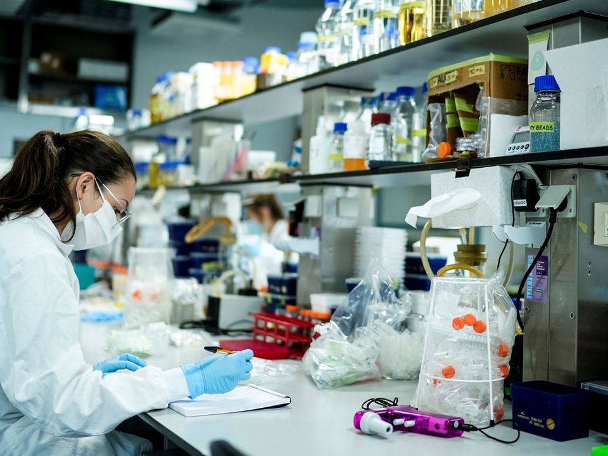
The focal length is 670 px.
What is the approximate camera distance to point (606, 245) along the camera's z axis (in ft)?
5.35

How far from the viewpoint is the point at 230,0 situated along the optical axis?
247 inches

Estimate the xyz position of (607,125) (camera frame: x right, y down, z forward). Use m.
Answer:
(0.65, -0.22, 1.41)

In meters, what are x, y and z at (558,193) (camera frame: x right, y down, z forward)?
(0.61, -0.08, 1.59)

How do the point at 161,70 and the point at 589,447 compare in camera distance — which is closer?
the point at 589,447

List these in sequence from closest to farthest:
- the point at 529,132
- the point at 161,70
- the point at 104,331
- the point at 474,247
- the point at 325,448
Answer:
the point at 325,448, the point at 529,132, the point at 474,247, the point at 104,331, the point at 161,70

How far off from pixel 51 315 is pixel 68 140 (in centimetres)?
56

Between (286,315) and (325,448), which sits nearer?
(325,448)

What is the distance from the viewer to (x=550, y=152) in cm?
150

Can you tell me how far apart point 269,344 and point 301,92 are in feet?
3.45

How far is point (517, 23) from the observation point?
5.44ft

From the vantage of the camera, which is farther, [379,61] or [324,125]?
[324,125]

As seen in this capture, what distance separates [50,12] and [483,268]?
18.4 ft

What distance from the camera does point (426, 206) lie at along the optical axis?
1.79m

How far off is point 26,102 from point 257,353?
5006 mm

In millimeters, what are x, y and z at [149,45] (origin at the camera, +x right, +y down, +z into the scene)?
(-1599, -1892, 7060)

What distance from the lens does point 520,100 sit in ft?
5.85

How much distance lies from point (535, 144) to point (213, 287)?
212 centimetres

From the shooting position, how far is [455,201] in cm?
173

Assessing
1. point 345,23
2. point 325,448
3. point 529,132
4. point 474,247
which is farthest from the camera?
point 345,23

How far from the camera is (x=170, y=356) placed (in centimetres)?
242

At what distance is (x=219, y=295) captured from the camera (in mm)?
3064

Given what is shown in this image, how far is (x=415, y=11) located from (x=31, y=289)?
1334mm
